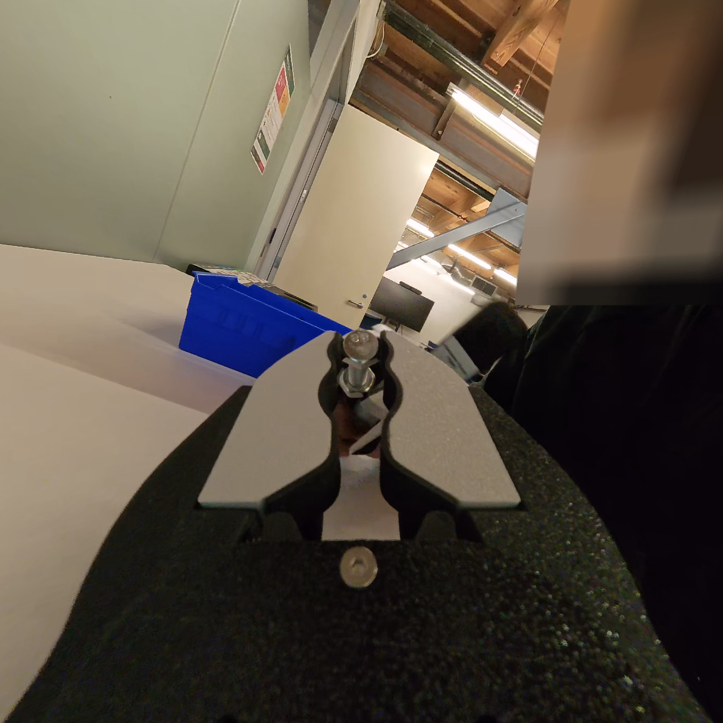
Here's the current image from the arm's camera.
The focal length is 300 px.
Tell me the distance from the viewpoint to the poster located at (273, 109). In m, please.
Answer:
1.333 m
The blue bin located at (250, 332) vs the white worktop located at (78, 391): how much deeper into the scene is the first (m)?
Answer:
0.162 m
The white worktop located at (78, 391) and the cream door located at (352, 234): distance (m)?
Answer:
2.856 m
